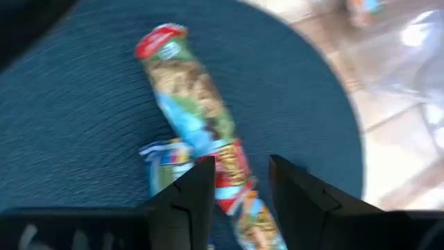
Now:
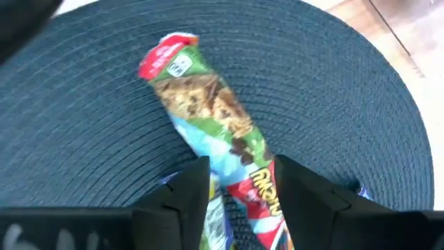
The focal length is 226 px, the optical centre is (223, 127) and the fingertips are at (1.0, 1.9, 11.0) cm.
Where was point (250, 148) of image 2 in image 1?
[220, 126]
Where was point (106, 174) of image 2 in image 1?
[93, 138]
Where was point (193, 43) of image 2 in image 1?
[182, 33]
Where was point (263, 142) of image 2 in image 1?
[232, 123]
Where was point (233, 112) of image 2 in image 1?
[208, 95]
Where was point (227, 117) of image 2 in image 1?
[203, 98]
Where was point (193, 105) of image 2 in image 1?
[177, 85]
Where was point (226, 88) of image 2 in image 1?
[206, 74]
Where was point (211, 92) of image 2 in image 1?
[192, 76]
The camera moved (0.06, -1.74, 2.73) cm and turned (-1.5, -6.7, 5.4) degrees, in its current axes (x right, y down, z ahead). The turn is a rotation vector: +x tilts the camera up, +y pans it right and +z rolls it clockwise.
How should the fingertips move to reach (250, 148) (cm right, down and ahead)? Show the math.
In image 1: (220, 126)
Lens distortion: small
Corrected for the turn = (220, 126) rotated by (1.5, 6.7, -5.4) degrees = (246, 119)
Shift in y = 119 - 148 = -29 px
Pixels from centre = 119 - 127 = -8 px
Depth = (focal length × move down - pixels from centre × move ahead) / shift = (226 × (-1.74) - (-8) × 2.73) / (-29) = (-393.24 - (-21.84)) / (-29) = -371.4 / (-29) = 12.8 cm
Right of the camera = (x - centre x) × depth / focal length = (250 - 223) × 12.8 / 226 = 1.5 cm
Down from the camera = (y - centre y) × depth / focal length = (148 - 127) × 12.8 / 226 = 1.2 cm
From the fingertips = (right, down, depth) - fingertips = (1.5, 1.2, 12.8) - (1.0, 1.9, 11.0) = (0.5, -0.7, 1.8) cm
Between the fingers? no
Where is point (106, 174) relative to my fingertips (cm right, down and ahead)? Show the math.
In image 1: (93, 138)
Lens distortion: small
Corrected for the turn = (93, 138) rotated by (1.5, 6.7, -5.4) degrees = (127, 142)
Shift in y = 142 - 174 = -32 px
Pixels from centre = 142 - 127 = 15 px
Depth = (focal length × move down - pixels from centre × move ahead) / shift = (226 × (-1.74) - 15 × 2.73) / (-32) = (-393.24 - 40.95) / (-32) = -434.19 / (-32) = 13.6 cm
Right of the camera ≈ -7.2 cm
Down from the camera ≈ 2.9 cm
From the fingertips = (right, down, depth) - fingertips = (-7.2, 2.9, 13.6) - (1.0, 1.9, 11.0) = (-8.2, 1.0, 2.6) cm
Between the fingers? no
